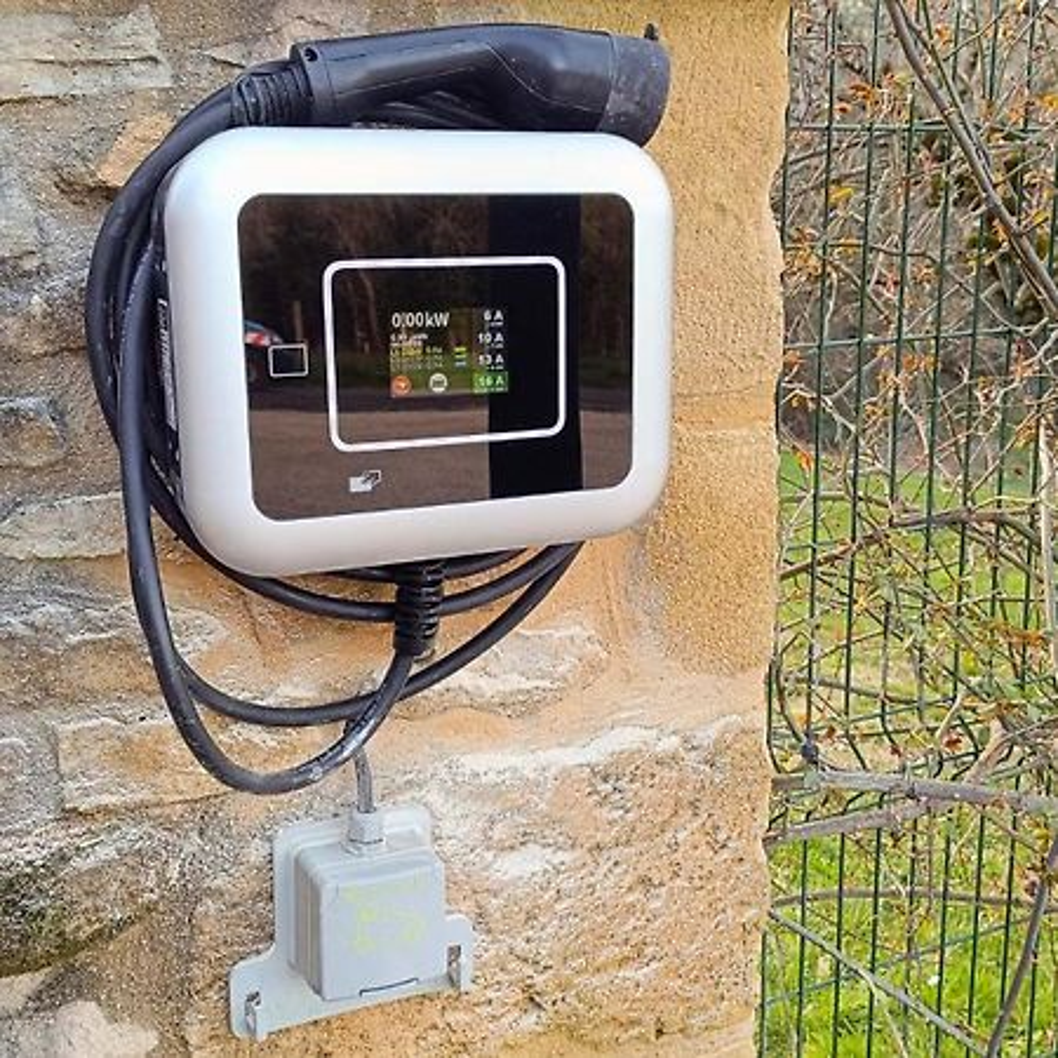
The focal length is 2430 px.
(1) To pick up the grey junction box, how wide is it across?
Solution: 0.13 m
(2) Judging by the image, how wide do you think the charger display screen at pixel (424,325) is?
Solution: 0.22 m
